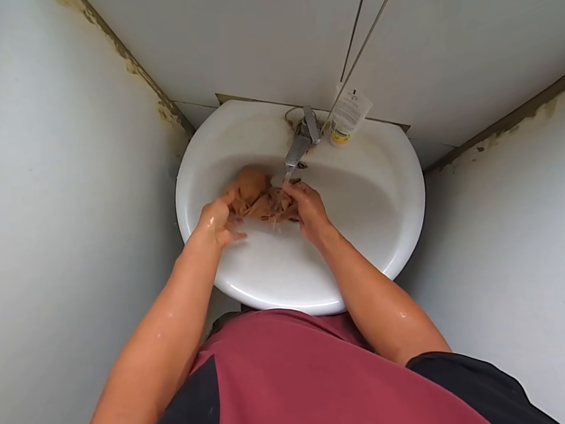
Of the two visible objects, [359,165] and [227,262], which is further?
[227,262]

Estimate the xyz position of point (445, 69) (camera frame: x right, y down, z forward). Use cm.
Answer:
(29.7, -25.9, 46.3)

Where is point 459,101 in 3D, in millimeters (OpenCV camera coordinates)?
(319, -200, 460)

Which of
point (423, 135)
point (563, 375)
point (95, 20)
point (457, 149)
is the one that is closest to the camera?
point (563, 375)

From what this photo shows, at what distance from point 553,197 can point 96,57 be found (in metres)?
0.664

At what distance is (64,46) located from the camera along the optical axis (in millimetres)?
342

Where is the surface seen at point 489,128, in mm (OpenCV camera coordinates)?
(343, -139, 423)

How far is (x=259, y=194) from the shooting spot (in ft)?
1.795

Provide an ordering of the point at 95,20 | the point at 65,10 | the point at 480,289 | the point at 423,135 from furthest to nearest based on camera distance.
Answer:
the point at 423,135, the point at 480,289, the point at 95,20, the point at 65,10

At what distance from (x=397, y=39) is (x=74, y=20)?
0.556m

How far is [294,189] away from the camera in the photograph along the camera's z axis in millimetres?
476

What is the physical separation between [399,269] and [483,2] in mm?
440

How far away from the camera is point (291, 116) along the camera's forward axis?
50.8 centimetres

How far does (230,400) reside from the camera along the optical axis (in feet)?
0.752

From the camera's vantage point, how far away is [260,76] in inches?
21.29

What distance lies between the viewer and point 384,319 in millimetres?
351

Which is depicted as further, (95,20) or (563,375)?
(95,20)

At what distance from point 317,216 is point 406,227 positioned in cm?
16.4

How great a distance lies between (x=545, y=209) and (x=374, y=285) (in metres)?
0.241

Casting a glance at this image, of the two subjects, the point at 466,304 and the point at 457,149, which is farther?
the point at 457,149

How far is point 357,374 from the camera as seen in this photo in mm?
224

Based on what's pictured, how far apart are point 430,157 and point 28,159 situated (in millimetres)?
714

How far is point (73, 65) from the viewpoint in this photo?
0.363 m
